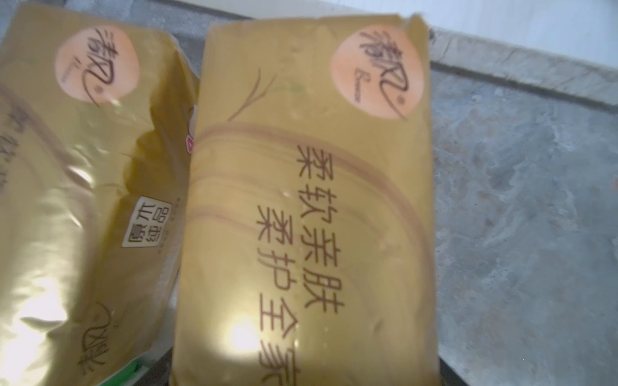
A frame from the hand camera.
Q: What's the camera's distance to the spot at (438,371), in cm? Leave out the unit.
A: 6.3
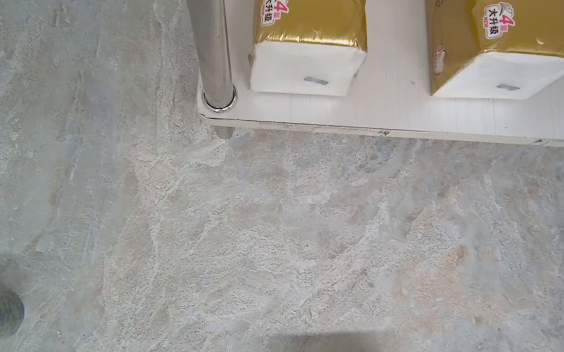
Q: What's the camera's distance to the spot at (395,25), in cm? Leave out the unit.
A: 33.9
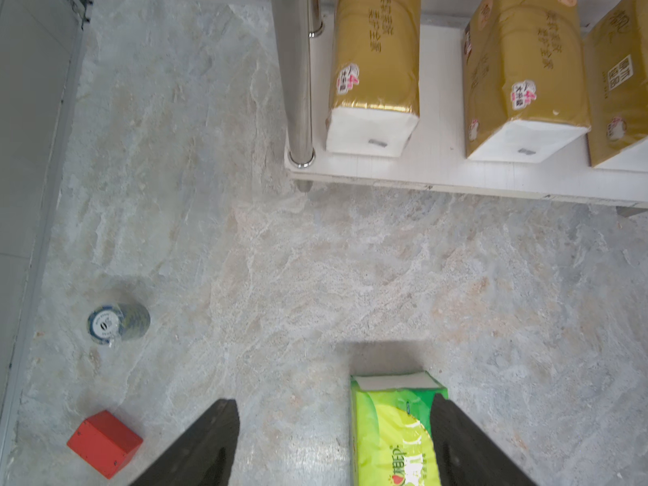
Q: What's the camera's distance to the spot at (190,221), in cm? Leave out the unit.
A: 35.6
